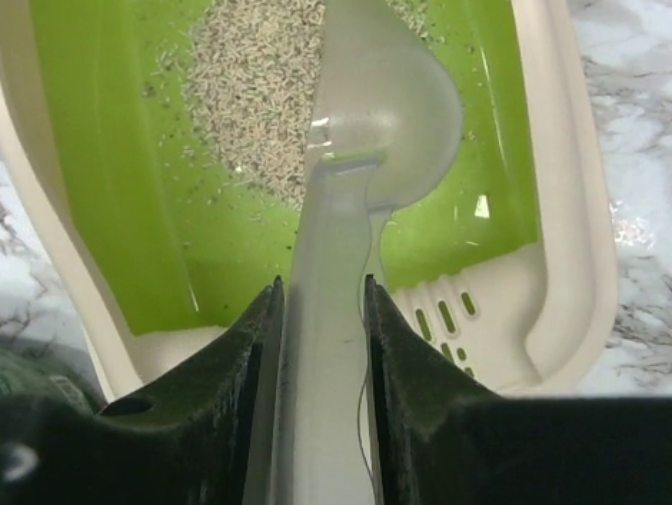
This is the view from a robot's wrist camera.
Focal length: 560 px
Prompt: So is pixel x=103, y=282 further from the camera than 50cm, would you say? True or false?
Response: false

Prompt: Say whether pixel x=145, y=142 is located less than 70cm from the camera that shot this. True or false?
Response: true

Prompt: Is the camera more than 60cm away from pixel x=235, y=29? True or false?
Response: false

